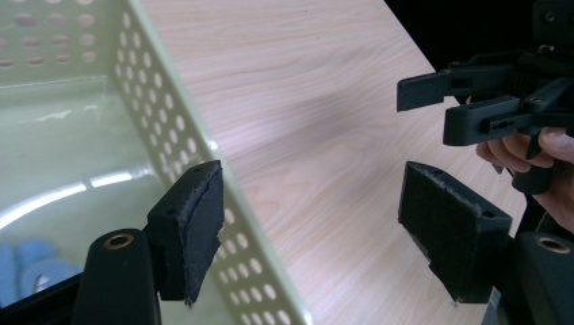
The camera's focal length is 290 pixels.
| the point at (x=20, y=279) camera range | 5.8 inches |
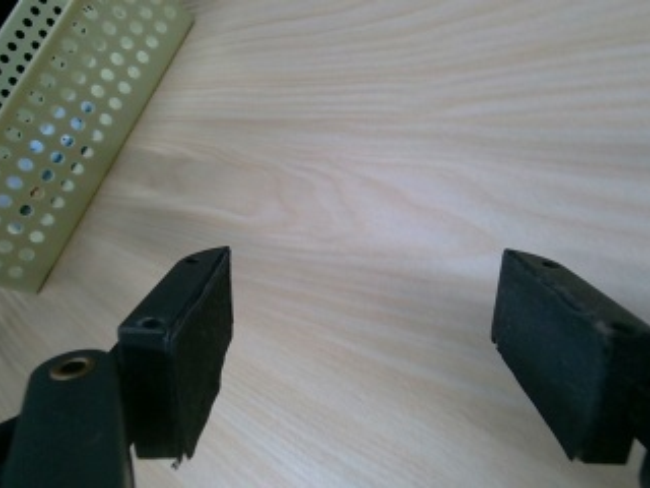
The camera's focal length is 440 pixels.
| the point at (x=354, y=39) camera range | 9.4 inches |
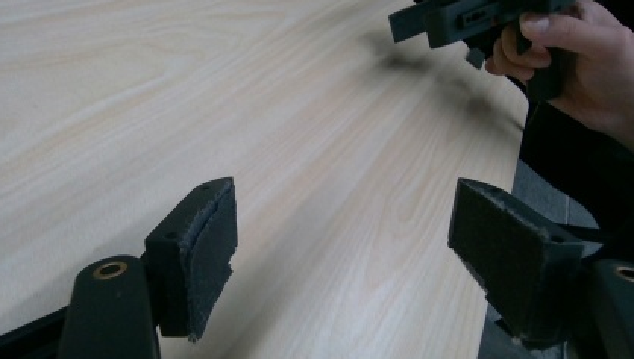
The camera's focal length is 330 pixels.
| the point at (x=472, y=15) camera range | 8.2 inches |
